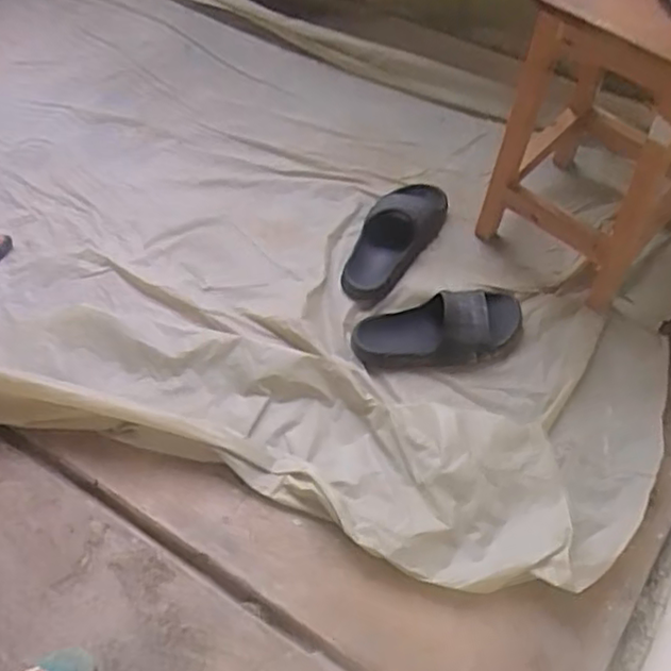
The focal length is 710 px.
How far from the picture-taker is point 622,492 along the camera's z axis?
3.638 ft

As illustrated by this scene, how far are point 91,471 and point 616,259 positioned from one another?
0.971 metres

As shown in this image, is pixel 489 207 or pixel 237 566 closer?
pixel 237 566

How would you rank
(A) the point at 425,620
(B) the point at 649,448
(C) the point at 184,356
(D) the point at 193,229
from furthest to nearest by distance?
(D) the point at 193,229, (C) the point at 184,356, (B) the point at 649,448, (A) the point at 425,620

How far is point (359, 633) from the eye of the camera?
1.024 meters

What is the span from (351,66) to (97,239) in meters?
0.747

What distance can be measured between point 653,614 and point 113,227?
1253mm

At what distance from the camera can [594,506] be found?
3.628 ft

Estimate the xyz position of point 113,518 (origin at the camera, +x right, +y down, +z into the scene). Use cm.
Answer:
(-36.2, 30.1, 114.9)

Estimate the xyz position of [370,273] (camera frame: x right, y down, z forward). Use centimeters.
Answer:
(7.0, -11.6, 137.5)

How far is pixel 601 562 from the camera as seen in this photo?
1006 mm

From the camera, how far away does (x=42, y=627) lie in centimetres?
105.3

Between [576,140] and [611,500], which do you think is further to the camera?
[576,140]

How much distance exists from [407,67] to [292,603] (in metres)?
1.241

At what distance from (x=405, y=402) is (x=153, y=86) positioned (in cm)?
106.5

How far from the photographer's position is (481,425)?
1.175m

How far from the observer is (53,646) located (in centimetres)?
103.2

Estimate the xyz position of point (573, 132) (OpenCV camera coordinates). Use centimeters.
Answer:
(49.6, -41.7, 149.0)

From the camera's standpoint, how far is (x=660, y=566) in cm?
107.4

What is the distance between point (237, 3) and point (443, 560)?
1.530m

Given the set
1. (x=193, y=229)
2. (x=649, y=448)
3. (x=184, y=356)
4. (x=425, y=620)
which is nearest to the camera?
(x=425, y=620)

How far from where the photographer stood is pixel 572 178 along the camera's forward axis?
5.118 feet

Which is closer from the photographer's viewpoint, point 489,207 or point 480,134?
point 489,207
